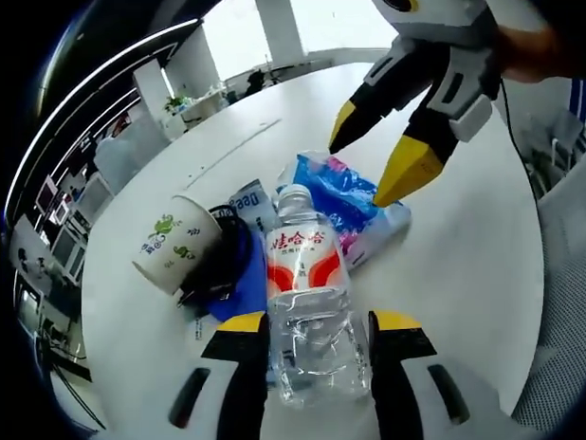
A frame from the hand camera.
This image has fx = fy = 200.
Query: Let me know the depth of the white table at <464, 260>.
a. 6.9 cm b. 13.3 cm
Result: b
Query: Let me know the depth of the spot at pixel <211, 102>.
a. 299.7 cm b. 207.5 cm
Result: a
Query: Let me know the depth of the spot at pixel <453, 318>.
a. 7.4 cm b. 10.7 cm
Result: b
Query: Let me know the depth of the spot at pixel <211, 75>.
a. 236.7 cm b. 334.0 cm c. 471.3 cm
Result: b
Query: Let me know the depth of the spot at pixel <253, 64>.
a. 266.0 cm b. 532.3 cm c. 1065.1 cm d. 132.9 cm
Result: a
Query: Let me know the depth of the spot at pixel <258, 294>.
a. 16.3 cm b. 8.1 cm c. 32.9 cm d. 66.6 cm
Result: a
